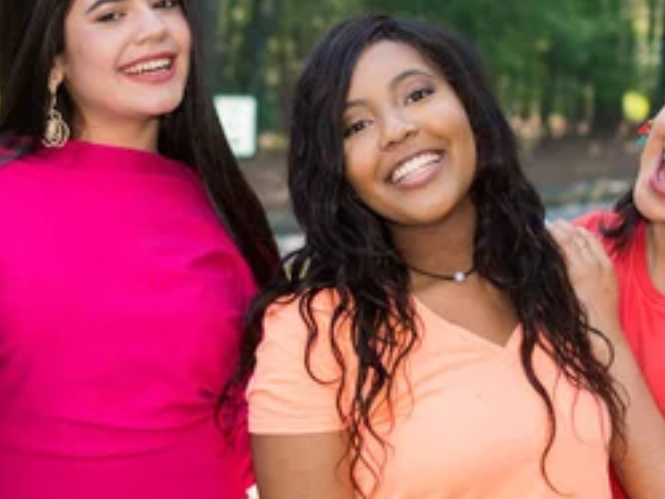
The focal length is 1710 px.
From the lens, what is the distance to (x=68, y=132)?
10.4 feet

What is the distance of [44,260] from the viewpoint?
9.52 ft

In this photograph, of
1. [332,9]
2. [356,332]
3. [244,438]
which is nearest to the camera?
[356,332]

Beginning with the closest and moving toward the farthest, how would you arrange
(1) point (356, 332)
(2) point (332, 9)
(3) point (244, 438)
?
(1) point (356, 332)
(3) point (244, 438)
(2) point (332, 9)

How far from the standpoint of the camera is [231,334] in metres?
2.95

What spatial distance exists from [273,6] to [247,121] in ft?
105

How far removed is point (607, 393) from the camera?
2.70 m

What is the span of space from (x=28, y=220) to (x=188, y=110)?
1.42ft

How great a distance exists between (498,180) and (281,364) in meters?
0.54

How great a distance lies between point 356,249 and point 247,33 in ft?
156

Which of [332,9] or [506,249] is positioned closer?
[506,249]

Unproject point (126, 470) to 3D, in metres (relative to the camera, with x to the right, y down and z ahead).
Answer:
(-0.34, 0.37, 2.81)

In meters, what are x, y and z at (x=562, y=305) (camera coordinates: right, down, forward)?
(0.36, 0.09, 2.75)

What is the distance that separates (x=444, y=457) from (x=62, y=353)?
70cm

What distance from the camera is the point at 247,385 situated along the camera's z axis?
2.73 m

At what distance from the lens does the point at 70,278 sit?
114 inches

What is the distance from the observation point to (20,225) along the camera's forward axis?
2.96 metres

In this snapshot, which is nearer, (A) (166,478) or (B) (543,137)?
(A) (166,478)

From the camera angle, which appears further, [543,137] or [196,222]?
[543,137]

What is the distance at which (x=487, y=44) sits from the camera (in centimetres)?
4177

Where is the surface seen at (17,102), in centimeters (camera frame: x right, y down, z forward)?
(-58, -27, 313)

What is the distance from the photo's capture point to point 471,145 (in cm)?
279

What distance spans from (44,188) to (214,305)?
1.25 feet
